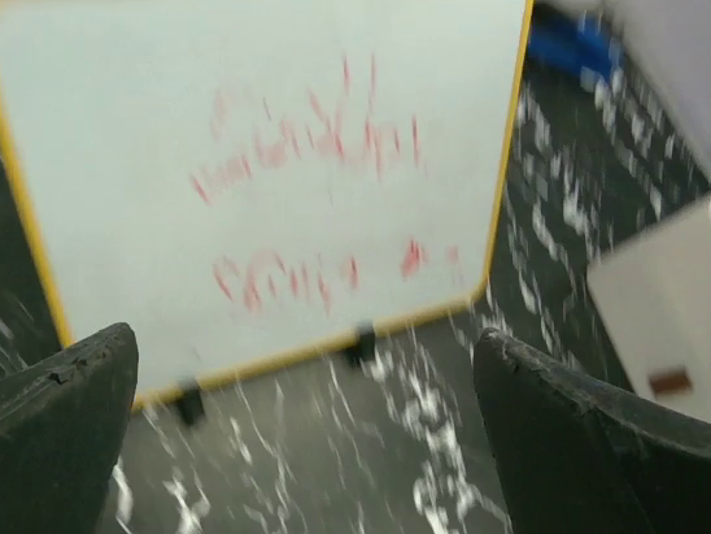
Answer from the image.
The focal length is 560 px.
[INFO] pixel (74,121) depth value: 292 mm
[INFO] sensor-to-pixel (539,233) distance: 628 mm
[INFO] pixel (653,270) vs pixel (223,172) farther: pixel (653,270)
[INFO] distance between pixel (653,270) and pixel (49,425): 553 mm
